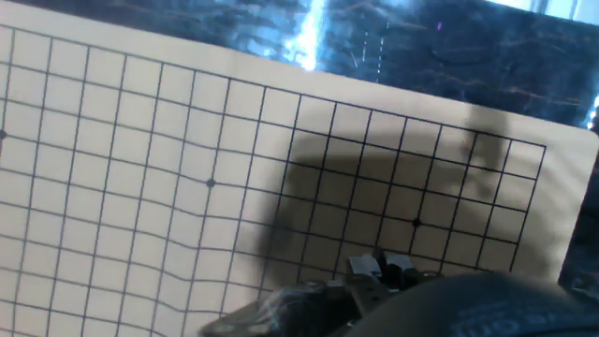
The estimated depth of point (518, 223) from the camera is 278 millimetres.
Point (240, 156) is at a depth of 281 millimetres.
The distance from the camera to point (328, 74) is 270 millimetres.
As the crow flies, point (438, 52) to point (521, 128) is 71 millimetres.
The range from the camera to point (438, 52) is 265 millimetres.
